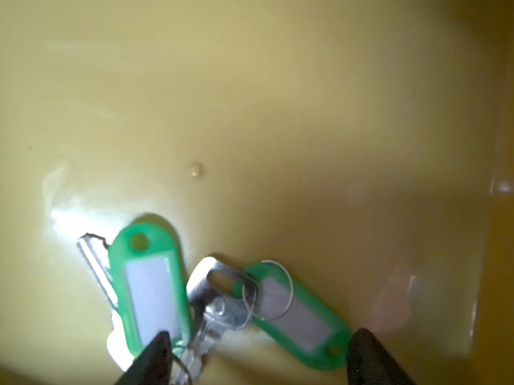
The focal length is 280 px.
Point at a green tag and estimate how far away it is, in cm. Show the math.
Location: (143, 253)
Edge pixels: (116, 293), (182, 280)
Apparent span = sqrt((182 - 116)^2 + (293 - 280)^2) = 67 px
Real span: about 2.2 cm
Depth = focal length * real span / apparent span = 280 * 2.2 / 67 = 9.2 cm
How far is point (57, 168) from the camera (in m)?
0.092
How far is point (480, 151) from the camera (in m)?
0.089
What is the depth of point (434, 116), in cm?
8.7
